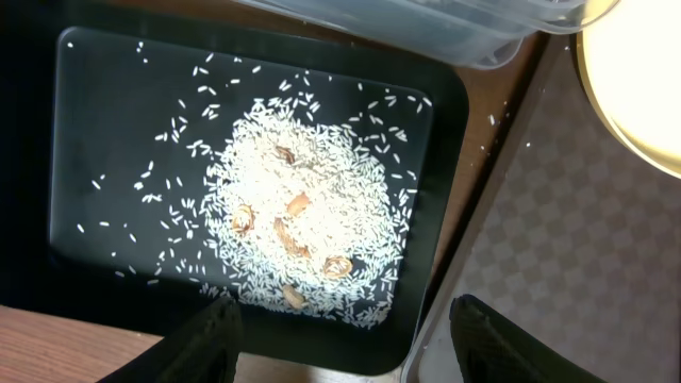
Question for the scene: gripper goes 2 inches ahead in its facing direction — is the black tray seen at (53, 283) still beyond it? True or false?
true
Do we move right or left to line up with the black tray?
left
